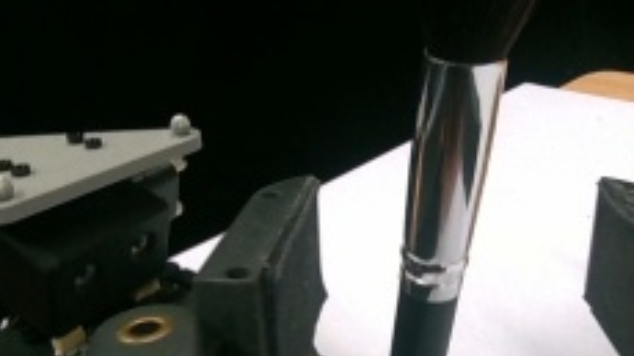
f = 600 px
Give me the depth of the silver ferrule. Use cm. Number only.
9.4
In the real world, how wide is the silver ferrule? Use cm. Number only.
1.2
